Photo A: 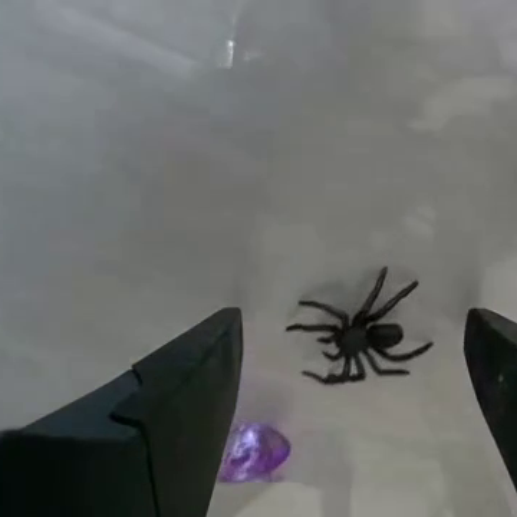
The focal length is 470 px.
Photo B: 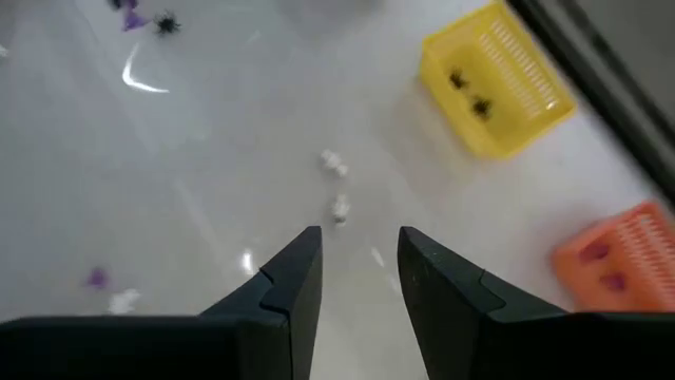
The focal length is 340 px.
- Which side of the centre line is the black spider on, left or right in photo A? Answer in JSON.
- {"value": "right"}
